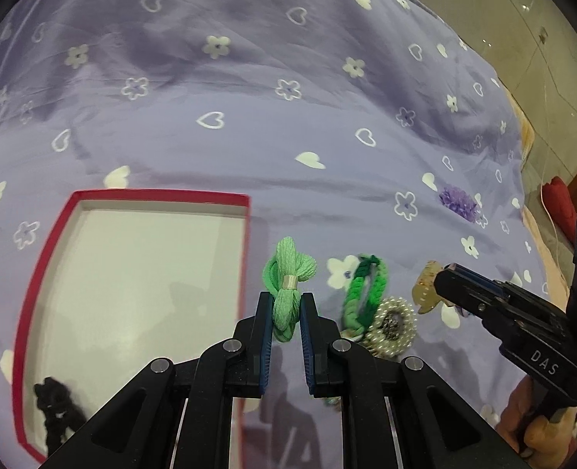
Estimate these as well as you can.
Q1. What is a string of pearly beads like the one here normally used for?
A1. It is normally worn as jewellery.

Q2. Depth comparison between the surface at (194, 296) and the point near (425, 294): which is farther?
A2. surface at (194, 296)

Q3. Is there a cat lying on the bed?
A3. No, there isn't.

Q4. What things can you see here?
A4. Patterned purple cloth, red-rimmed white tray, green cord bundle, green band, pearly beads, purple scrunched item, black item, robot grippers, part of a hand

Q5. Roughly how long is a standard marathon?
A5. A marathon is about 42 kilometres long.

